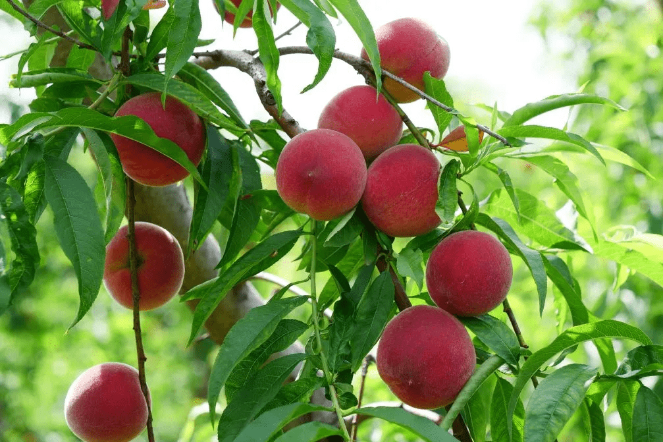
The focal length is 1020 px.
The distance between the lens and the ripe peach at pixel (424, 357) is 73.3 centimetres.
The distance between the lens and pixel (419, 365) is 73.4 centimetres.
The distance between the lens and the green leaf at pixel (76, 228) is 67.4 centimetres.
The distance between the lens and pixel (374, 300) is 75.9 centimetres.
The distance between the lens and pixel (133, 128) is 71.9 centimetres.
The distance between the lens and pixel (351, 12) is 70.8 centimetres.
